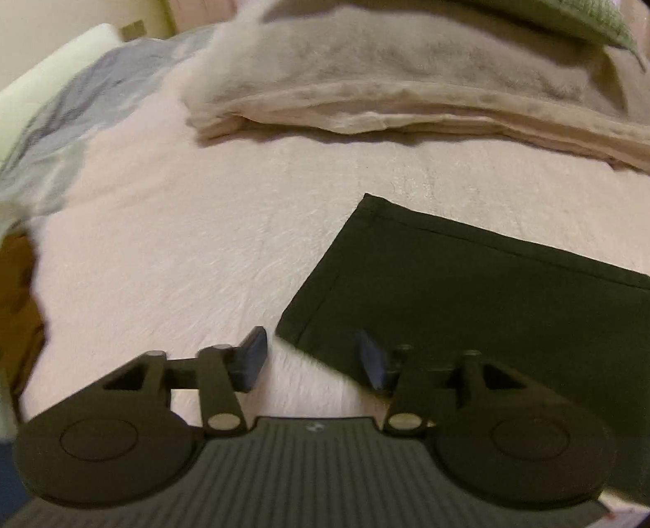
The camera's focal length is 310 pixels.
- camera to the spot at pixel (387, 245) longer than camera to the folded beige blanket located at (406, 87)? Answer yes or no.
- no
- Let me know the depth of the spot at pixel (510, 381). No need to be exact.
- 73 millimeters
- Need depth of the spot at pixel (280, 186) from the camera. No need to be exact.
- 192 millimeters
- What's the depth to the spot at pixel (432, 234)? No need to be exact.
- 160 millimeters
